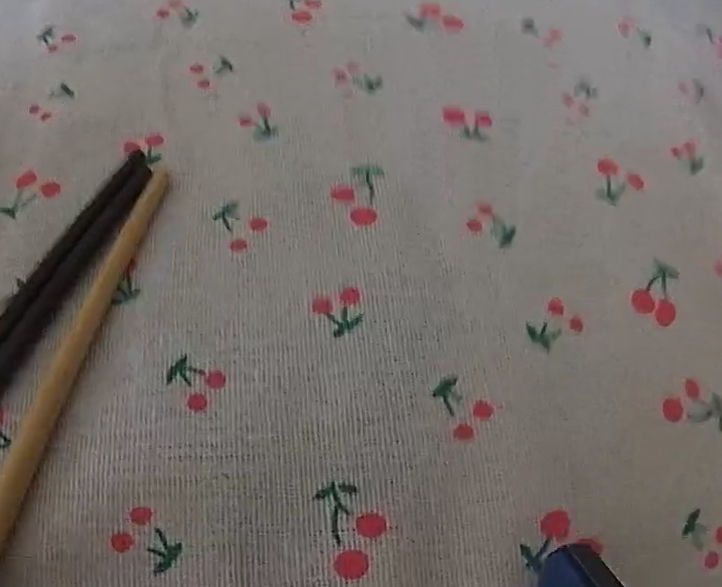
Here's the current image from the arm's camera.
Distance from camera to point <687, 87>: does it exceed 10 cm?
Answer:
Yes
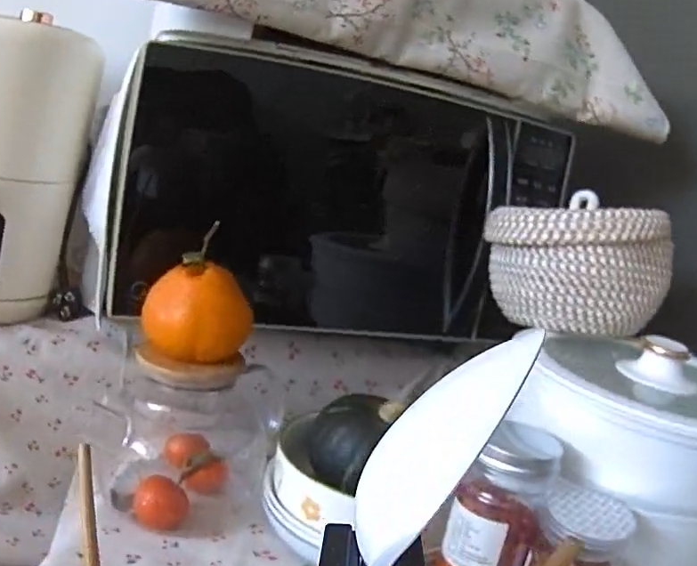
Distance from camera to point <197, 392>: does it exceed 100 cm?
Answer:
No
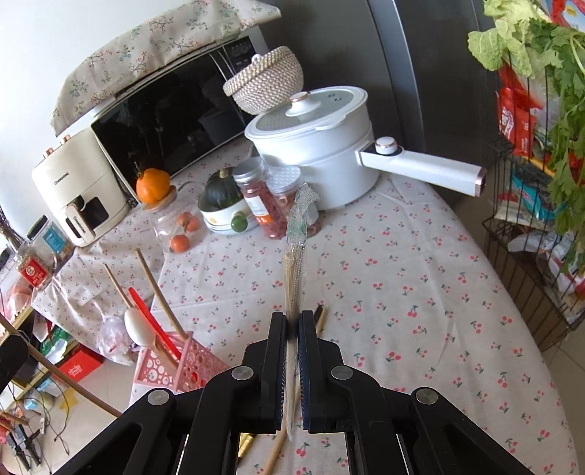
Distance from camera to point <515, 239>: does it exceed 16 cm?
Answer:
Yes
